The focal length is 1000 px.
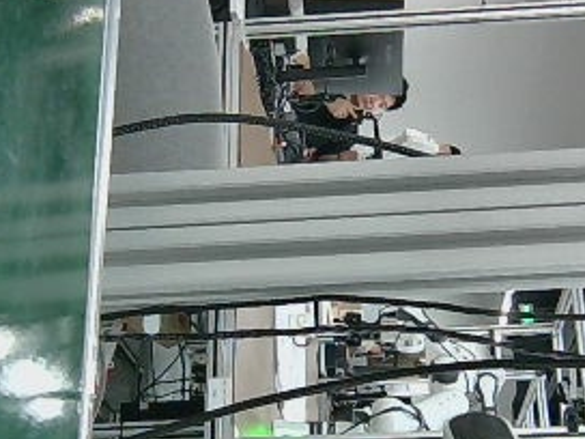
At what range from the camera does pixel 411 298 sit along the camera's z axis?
1.622 feet

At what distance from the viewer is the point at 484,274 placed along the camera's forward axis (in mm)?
479

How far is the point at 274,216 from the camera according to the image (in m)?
0.49

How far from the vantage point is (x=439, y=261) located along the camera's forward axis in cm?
48.3

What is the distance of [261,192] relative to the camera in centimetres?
49.7

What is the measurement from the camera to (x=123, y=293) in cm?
49.0

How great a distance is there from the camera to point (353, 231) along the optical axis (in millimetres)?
482
